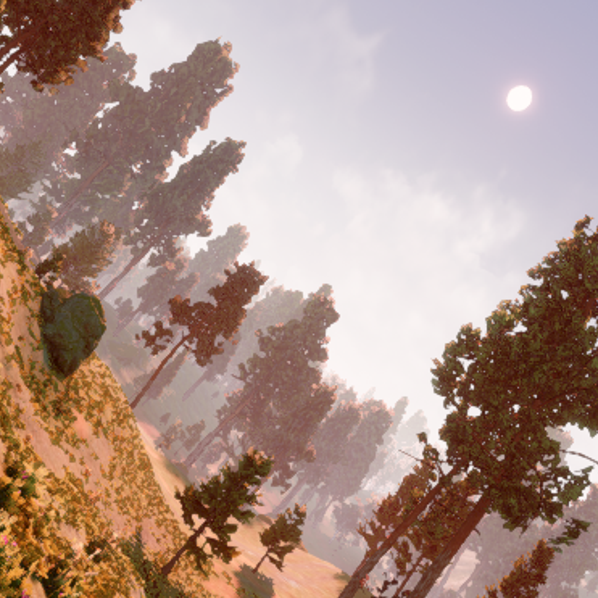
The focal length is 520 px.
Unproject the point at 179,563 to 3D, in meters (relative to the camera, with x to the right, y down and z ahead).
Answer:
(-6.81, 15.24, 29.02)

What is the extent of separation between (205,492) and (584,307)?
32.7 meters

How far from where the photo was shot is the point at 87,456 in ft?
81.6

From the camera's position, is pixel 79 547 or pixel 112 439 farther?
pixel 112 439

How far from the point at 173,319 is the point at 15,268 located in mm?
42695

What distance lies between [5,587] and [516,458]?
114 ft

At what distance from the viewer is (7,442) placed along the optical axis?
881cm

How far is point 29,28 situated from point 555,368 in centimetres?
5229

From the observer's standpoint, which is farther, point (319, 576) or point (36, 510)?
point (319, 576)

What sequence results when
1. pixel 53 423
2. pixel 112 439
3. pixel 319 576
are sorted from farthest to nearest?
pixel 319 576 > pixel 112 439 > pixel 53 423

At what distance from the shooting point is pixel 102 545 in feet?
46.8

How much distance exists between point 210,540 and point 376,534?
1469 inches

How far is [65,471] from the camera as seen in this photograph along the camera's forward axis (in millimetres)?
20616

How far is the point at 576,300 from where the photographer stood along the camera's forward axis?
1594 inches

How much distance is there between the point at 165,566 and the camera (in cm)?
2898

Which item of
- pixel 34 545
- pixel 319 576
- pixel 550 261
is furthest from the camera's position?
pixel 319 576

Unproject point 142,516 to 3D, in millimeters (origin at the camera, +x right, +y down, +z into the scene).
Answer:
(-9282, 13057, 30305)

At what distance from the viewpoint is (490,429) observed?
38131mm

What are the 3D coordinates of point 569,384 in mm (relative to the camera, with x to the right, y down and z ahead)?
(19346, 6209, 36321)

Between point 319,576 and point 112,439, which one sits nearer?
point 112,439

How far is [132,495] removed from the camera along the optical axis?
98.3 feet

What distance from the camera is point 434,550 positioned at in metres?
48.6

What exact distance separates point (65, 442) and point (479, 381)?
91.2 feet
